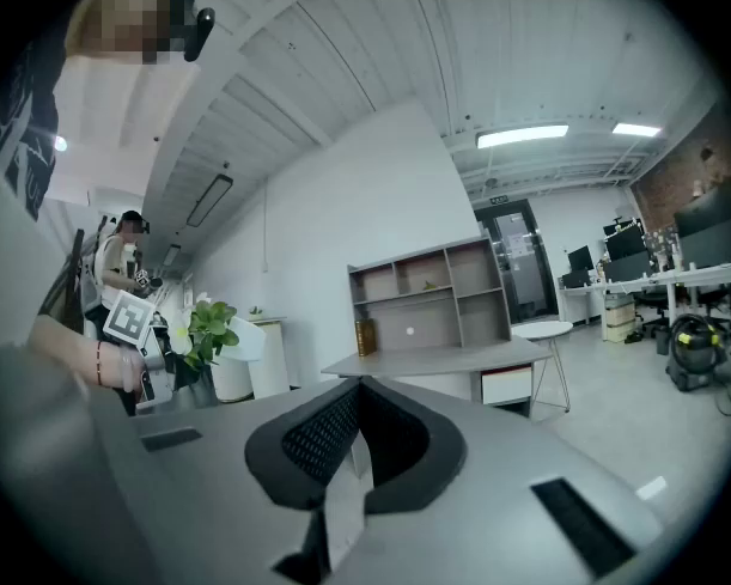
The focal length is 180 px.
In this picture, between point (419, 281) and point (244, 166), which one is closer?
point (419, 281)

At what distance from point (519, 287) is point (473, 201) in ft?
6.241

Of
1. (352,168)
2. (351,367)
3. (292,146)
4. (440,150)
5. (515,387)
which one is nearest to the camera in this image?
(515,387)

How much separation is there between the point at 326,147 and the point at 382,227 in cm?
121.5

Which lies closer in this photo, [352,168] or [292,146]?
[352,168]

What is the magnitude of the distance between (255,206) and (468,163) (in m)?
3.077

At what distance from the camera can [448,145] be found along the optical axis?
172.3 cm

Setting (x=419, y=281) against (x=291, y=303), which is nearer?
(x=419, y=281)

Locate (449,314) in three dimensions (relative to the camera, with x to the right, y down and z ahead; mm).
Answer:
(510, 132, 1047)

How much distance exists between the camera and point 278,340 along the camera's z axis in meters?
1.288

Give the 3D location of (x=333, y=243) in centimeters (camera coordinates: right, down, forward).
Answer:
(-26.3, -40.1, 143.0)

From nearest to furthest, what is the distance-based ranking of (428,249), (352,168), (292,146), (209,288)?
(428,249) → (352,168) → (292,146) → (209,288)

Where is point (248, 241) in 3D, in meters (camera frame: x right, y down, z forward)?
(-1.496, -0.658, 2.012)

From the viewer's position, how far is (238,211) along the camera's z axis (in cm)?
223.0

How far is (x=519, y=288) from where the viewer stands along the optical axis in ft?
9.684

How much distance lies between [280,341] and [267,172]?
214.7 cm

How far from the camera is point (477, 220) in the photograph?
331.8 cm

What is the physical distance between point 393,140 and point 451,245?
1.104 meters

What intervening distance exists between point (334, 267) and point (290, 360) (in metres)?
0.981

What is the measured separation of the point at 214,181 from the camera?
1.365 meters

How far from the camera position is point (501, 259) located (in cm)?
312.3

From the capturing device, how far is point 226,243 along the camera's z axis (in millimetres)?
2312

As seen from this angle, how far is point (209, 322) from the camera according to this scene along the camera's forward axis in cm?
19.9
